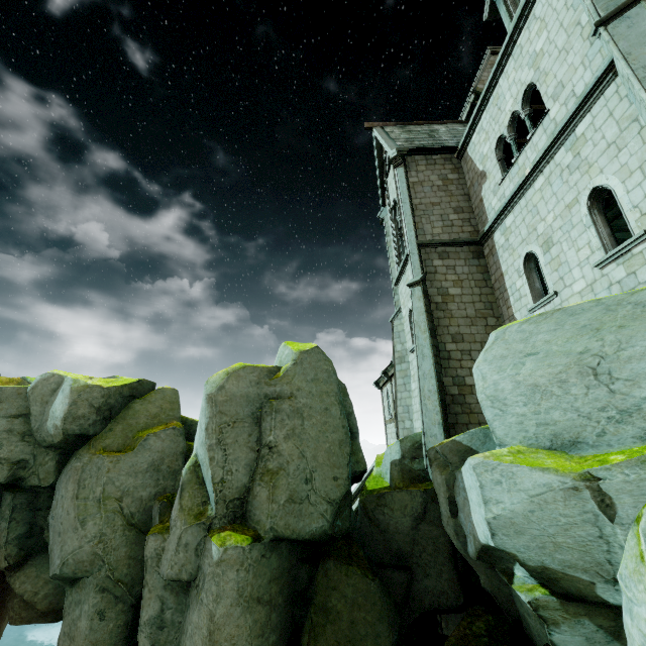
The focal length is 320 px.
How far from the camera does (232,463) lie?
26.6ft

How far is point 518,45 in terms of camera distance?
38.1 feet

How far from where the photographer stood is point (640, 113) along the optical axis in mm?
7309

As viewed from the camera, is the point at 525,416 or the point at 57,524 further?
the point at 57,524

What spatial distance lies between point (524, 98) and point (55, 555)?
66.0 ft

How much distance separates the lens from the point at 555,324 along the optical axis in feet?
23.6

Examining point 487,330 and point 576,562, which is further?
point 487,330

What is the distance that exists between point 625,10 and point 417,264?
28.8 ft

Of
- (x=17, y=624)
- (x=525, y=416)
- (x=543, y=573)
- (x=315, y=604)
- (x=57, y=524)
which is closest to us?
(x=543, y=573)

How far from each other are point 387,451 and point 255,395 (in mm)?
6211

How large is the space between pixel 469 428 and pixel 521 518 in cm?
631

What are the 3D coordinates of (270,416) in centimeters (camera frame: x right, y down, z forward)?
(-142, 250, 866)

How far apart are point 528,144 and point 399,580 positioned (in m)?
14.9

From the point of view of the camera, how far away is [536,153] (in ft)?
35.8

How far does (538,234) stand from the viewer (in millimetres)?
10938

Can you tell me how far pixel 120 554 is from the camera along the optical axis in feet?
26.4

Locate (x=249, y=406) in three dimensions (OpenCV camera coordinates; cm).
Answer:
(-200, 228, 884)

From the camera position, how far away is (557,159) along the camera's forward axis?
9945 mm

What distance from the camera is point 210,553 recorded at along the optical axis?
6930 millimetres

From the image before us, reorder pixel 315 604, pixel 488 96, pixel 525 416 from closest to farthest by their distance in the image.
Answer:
pixel 525 416 < pixel 315 604 < pixel 488 96

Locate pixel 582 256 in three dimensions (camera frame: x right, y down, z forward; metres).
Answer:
(7.36, -1.87, 9.14)

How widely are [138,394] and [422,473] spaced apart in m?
10.1

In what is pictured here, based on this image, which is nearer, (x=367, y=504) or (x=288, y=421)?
(x=288, y=421)
